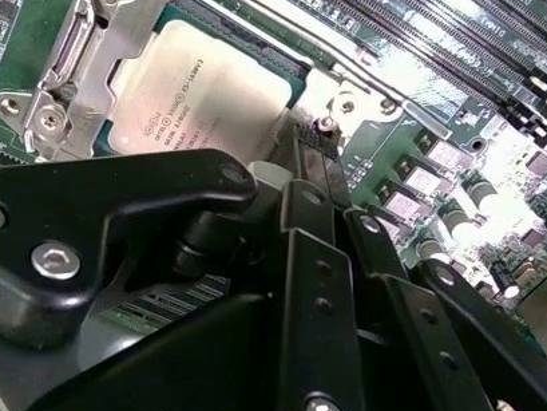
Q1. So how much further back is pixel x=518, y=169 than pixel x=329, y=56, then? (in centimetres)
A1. ~2.3 cm

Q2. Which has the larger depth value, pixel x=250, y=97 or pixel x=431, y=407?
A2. pixel x=250, y=97

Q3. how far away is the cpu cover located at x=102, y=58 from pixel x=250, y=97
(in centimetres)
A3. ~4.0 cm

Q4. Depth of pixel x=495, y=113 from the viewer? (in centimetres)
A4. ~15.7 cm

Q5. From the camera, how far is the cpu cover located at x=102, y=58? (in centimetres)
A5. ~13.7 cm

